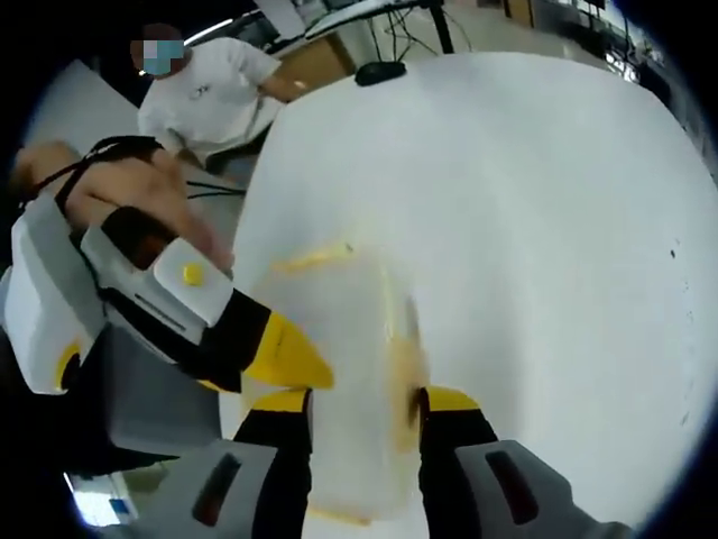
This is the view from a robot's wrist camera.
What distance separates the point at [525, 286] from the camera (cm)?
Maybe 16.2 cm.
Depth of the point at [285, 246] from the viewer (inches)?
It's 10.7 in away.
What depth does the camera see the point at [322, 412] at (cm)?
It's roughly 19.3 cm from the lens.
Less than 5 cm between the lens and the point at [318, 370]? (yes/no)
No
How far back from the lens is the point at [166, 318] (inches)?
Roughly 2.5 in from the viewpoint.
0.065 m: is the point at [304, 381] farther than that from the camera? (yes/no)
Yes
